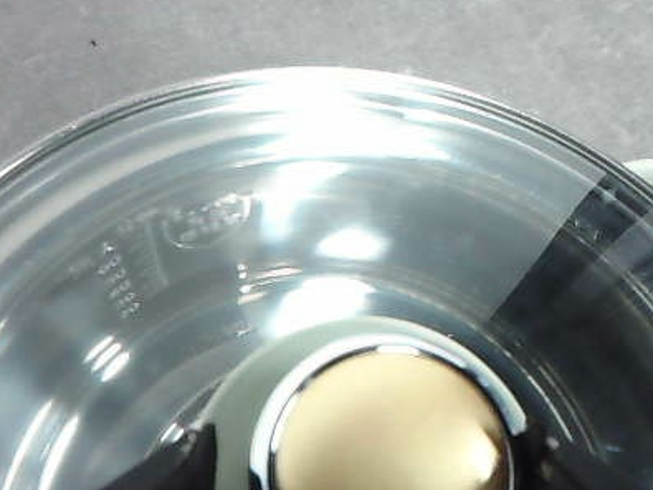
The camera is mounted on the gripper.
Question: Check: the lid @ (126,310) nearer than 6.7 in to camera? (yes/no)
Answer: no

Question: Assess if the surface at (161,15) is at a larger distance from the camera than the surface at (467,126). (yes/no)
Answer: yes

Question: depth of the surface at (561,141)
[inches]
Answer: The surface at (561,141) sits about 9 in away.

Question: What's nearer the camera in this picture, the surface at (592,212) or the surface at (414,441)?
Answer: Closer: the surface at (414,441)

Question: Please report the distance between the lens and the surface at (554,182). [inches]
Answer: Around 9 in.

Question: the depth at the surface at (351,234)? [inches]
Answer: Its depth is about 9 in.

